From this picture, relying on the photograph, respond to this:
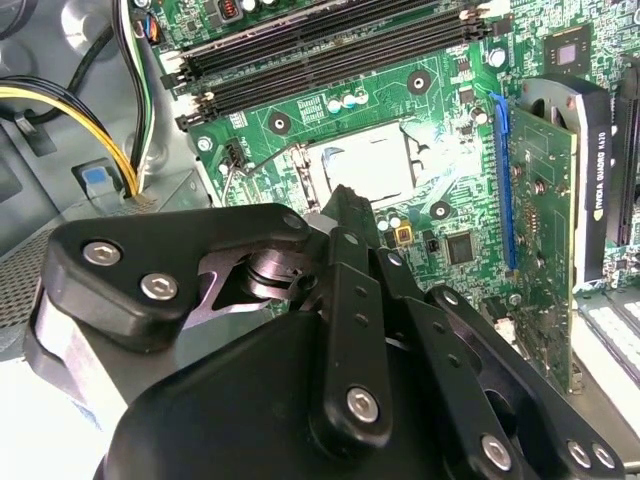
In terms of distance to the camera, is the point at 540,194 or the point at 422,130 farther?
the point at 422,130

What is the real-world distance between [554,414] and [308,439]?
0.060m

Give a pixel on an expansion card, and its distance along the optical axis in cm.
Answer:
(545,230), 18.2 cm

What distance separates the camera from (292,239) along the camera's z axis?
109 millimetres

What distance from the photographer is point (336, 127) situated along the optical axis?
0.215 meters

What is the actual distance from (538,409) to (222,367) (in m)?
0.071

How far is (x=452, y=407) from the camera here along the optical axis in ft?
0.236

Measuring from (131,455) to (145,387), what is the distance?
17mm

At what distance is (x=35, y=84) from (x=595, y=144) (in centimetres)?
22.2

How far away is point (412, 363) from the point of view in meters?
0.088

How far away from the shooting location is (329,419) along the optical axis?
6.0 centimetres

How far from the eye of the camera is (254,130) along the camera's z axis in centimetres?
21.7

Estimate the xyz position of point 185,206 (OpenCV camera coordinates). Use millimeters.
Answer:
(-72, -17, 213)

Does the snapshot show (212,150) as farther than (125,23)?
Yes

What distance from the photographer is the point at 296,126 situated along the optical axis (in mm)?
215

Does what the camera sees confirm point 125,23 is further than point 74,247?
Yes

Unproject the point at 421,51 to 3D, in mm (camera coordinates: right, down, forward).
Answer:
(49, -90, 189)

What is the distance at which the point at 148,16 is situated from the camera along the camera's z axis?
0.178 metres
